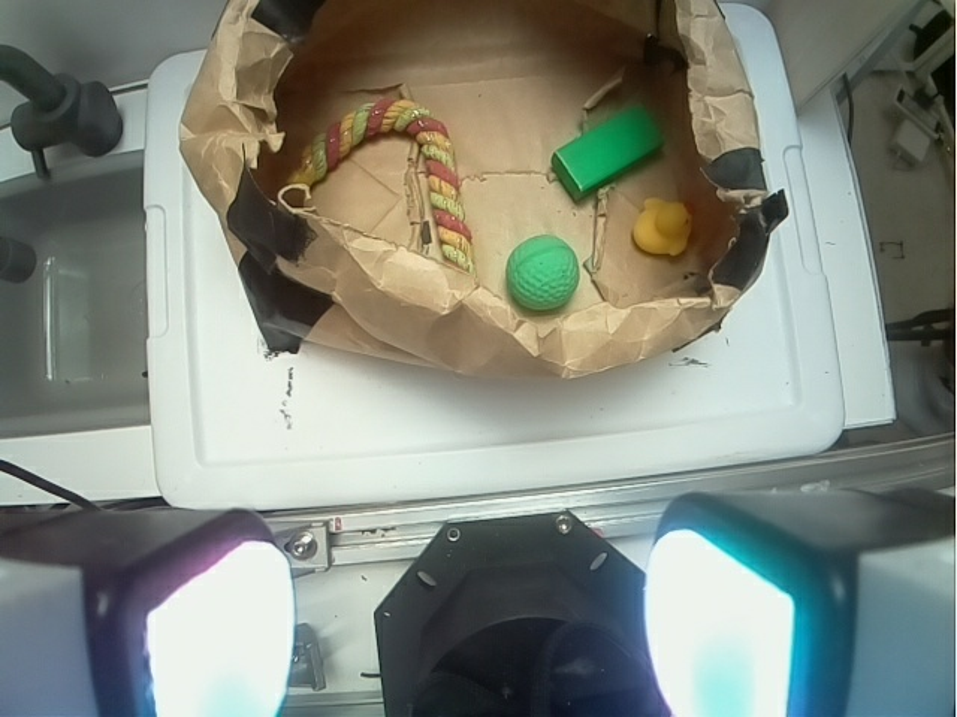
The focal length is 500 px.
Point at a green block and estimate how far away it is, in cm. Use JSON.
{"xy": [606, 150], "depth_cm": 28.5}
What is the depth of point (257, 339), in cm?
29.7
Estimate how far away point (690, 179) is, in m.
0.279
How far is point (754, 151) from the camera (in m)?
0.191
